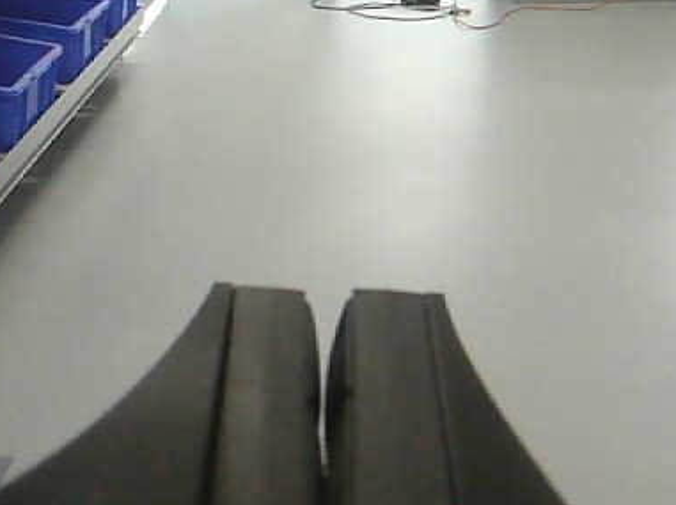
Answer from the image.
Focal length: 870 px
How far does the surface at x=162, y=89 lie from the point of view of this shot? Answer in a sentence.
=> Measured from the camera, the surface at x=162, y=89 is 290.6 centimeters away.
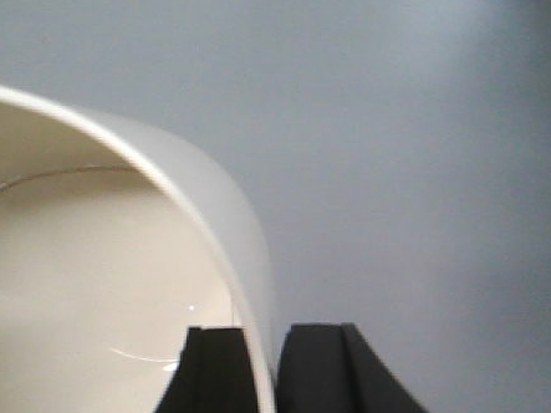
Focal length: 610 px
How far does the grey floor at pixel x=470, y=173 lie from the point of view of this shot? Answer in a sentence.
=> Measured from the camera, the grey floor at pixel x=470, y=173 is 141.2 centimeters away.
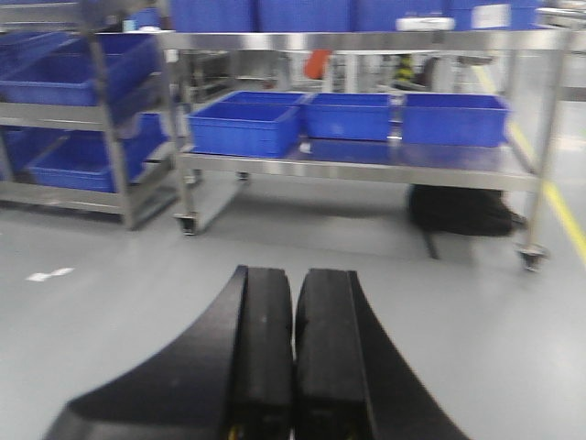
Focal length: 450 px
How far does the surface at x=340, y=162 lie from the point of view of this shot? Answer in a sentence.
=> Measured from the camera, the surface at x=340, y=162 is 186.8 centimeters away.
